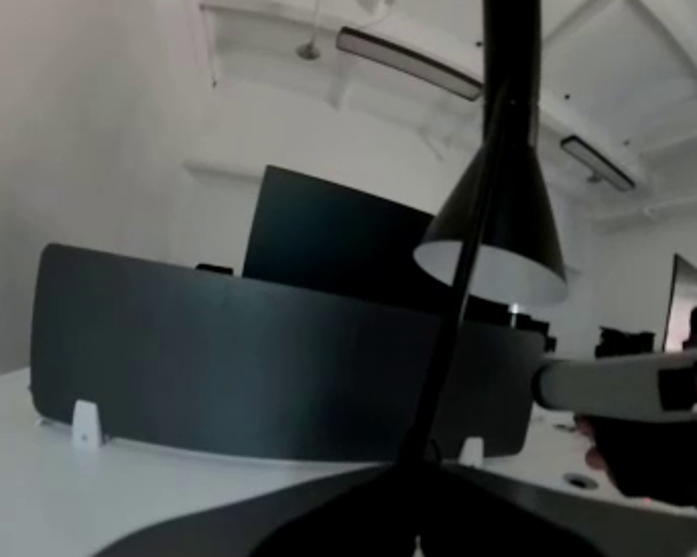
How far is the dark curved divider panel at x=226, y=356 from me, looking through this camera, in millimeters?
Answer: About 398 millimeters from the camera.
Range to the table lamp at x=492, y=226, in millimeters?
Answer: About 193 millimeters from the camera.
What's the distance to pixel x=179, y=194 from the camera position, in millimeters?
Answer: I'd estimate 2979 millimeters.
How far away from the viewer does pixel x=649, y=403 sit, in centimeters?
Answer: 8.3 centimeters, roughly.
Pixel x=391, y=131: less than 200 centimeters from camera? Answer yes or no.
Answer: No
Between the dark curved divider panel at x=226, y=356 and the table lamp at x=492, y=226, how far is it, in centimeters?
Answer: Around 35.9 centimeters.
